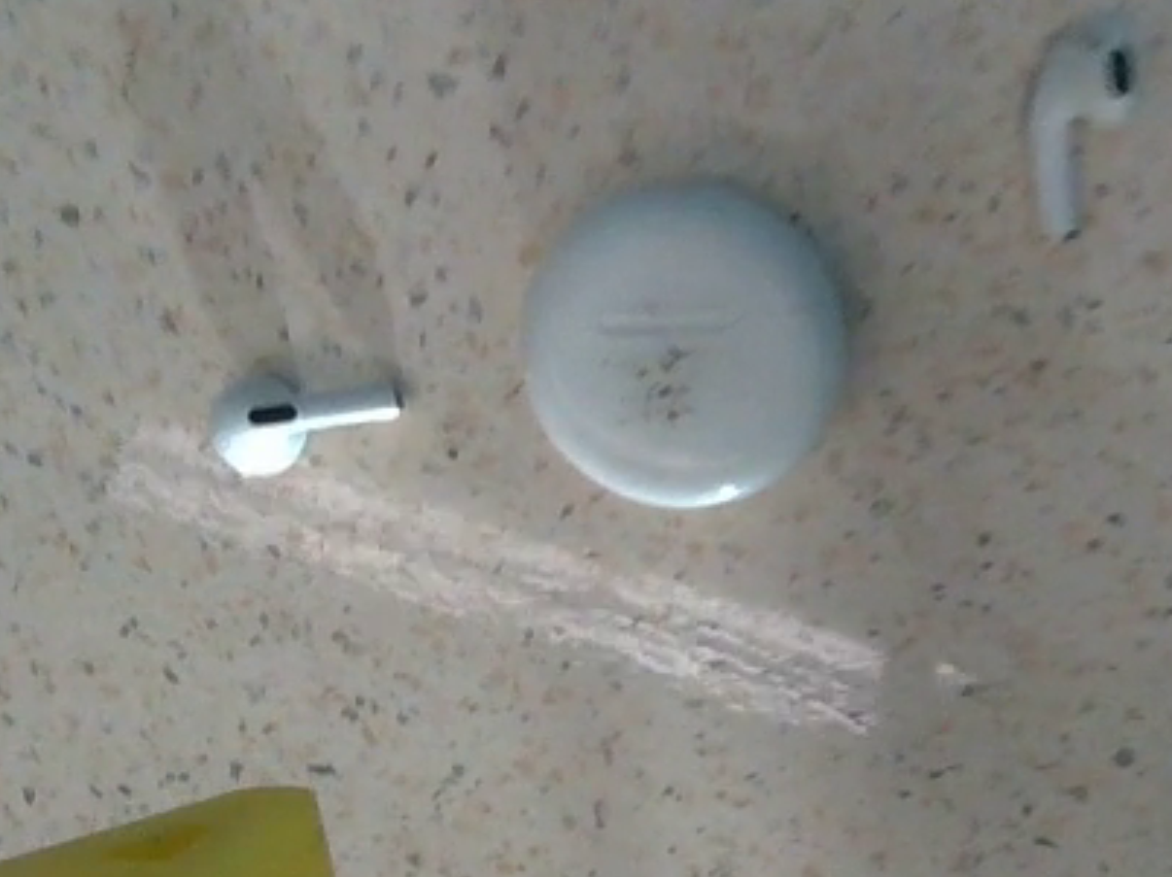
- i need the depth for the round white plastic case near (686, 345)
- approx. 183 millimeters
- What gripper opening do I need for the round white plastic case near (686, 345)?
- approx. 52 millimeters
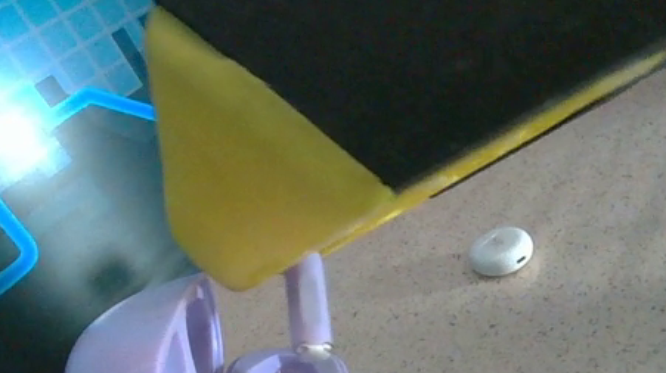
- i need the depth for the white case near (501, 251)
- approx. 447 millimeters
- What gripper opening do I need for the white case near (501, 251)?
- approx. 50 millimeters
